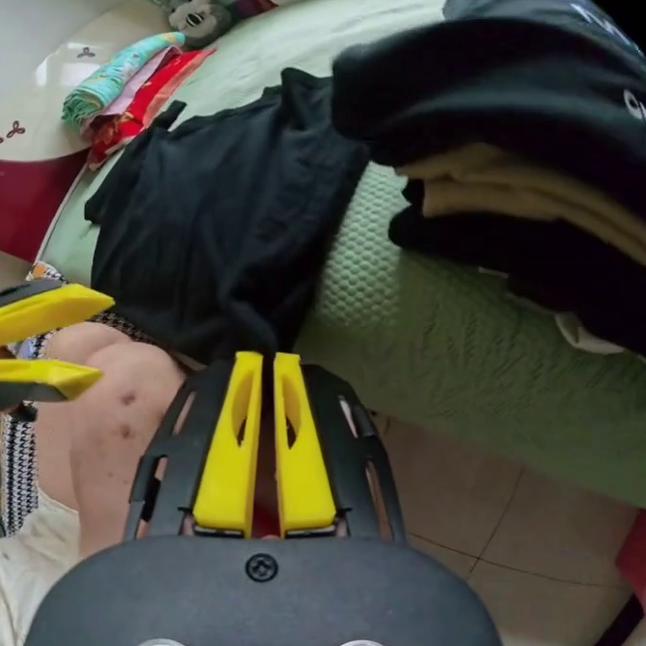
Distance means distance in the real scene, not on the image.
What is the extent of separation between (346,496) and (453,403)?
4.85 inches

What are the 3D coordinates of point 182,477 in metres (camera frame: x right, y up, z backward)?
(-0.036, -0.040, -0.056)

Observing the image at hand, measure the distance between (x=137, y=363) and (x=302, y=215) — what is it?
199 millimetres

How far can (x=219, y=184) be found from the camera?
0.250m

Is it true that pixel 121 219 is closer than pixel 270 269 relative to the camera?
No

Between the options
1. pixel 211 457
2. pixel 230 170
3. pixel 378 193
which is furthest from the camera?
pixel 230 170

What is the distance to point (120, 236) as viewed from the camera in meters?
0.357

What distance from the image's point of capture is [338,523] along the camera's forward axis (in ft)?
0.186

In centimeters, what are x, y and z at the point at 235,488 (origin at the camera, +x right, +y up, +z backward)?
(-2.1, -4.2, -5.7)

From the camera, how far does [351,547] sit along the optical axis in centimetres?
4.3

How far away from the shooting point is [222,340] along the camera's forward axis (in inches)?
9.17

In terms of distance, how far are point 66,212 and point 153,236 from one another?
2.691 ft

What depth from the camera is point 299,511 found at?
0.183 ft

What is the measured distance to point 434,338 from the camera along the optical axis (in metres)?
0.152

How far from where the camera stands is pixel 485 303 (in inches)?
5.27

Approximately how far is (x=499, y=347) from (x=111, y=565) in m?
0.177

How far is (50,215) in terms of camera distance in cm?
61.8

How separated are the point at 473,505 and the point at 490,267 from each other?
0.530 metres

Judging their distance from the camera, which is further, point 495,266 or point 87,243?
point 87,243

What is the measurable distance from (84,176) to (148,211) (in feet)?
2.784

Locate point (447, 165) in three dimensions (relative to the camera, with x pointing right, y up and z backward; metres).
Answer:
(0.053, 0.065, -0.097)

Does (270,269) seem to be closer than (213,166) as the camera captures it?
Yes

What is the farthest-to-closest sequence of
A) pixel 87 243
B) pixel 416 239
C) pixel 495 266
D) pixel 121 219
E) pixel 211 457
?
1. pixel 87 243
2. pixel 121 219
3. pixel 416 239
4. pixel 495 266
5. pixel 211 457
